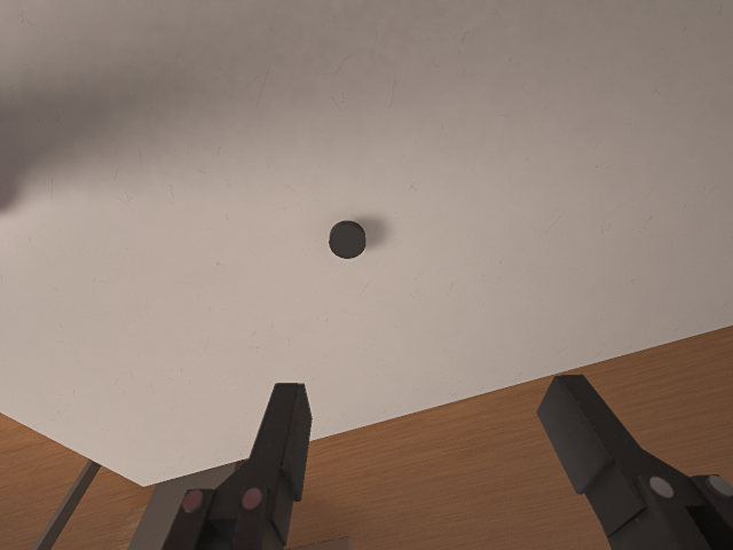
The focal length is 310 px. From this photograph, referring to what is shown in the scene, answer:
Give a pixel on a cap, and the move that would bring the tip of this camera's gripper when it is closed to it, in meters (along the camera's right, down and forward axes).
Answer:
(347, 240), offset (-0.039, -0.076, 0.152)

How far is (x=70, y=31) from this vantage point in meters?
0.190

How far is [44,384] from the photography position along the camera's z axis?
364mm

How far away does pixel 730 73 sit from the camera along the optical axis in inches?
8.82

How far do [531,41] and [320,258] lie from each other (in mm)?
223

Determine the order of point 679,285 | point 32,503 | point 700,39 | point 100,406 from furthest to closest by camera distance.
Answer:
point 32,503
point 100,406
point 679,285
point 700,39

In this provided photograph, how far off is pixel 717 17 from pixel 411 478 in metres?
2.242

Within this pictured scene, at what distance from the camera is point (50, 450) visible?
1.529m

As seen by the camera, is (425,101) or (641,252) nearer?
(425,101)

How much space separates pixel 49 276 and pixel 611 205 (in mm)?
512

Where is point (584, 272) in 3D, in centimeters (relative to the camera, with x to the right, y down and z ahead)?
(22.3, -0.3, 31.8)

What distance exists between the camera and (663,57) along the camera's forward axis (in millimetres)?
216

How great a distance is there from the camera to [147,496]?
185.9cm

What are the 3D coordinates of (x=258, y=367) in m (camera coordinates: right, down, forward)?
(-0.129, 0.109, 0.369)

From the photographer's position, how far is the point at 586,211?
27.9 centimetres

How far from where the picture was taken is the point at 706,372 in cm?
148.5

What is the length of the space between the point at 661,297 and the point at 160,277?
0.522 m

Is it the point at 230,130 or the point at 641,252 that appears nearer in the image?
the point at 230,130
